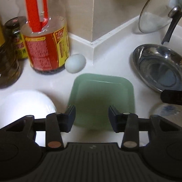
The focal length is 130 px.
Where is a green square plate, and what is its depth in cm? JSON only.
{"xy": [101, 98], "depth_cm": 28.2}
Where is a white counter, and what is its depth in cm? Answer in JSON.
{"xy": [113, 53], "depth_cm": 39.8}
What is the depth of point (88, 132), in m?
0.229
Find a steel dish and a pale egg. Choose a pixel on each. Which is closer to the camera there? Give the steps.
Steel dish: pixel (163, 70), depth ≈ 35.4 cm
Pale egg: pixel (76, 65), depth ≈ 31.2 cm
Compare the depths: 31.2 < 35.4
Closer: pale egg
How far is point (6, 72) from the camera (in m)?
0.270
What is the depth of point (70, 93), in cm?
27.3
